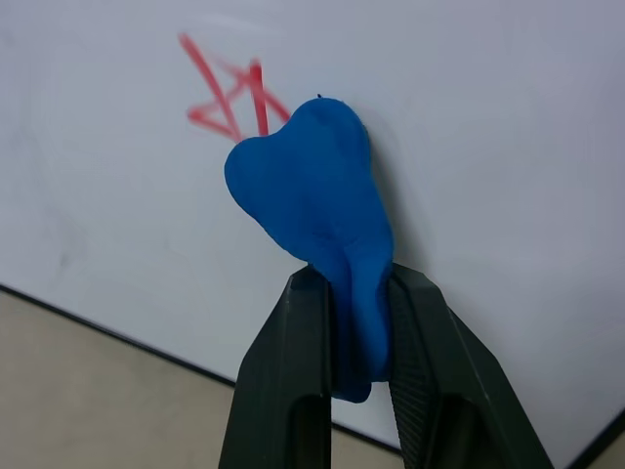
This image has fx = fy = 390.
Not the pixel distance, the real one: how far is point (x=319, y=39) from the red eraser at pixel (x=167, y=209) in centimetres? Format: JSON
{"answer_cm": null}
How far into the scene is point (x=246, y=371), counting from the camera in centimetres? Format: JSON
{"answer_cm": 6.6}
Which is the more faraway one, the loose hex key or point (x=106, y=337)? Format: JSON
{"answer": null}
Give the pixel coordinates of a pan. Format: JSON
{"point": null}
